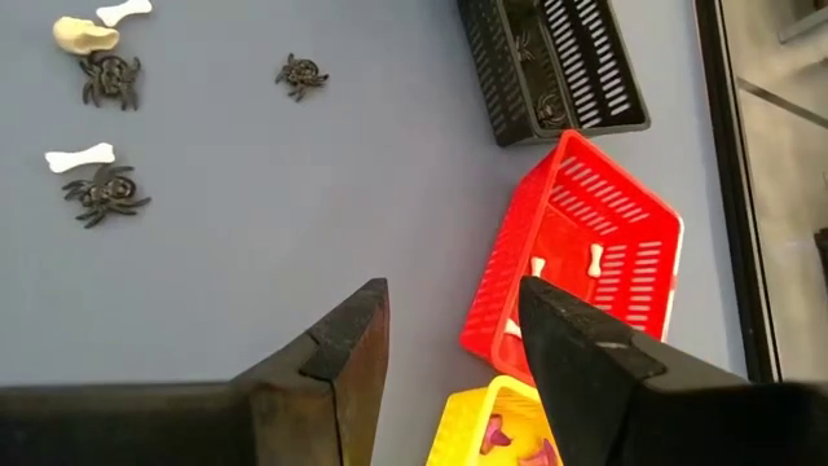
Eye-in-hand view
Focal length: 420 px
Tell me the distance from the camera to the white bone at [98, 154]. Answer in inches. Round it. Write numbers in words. Eight inches.
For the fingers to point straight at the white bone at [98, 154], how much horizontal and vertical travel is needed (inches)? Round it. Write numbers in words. Left by six inches and up by one inch.
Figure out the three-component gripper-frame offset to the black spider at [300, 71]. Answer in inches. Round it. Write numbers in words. Left by three inches, up by two inches and forward by seven inches.
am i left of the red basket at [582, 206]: Yep.
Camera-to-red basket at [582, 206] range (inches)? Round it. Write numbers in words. Twelve inches.
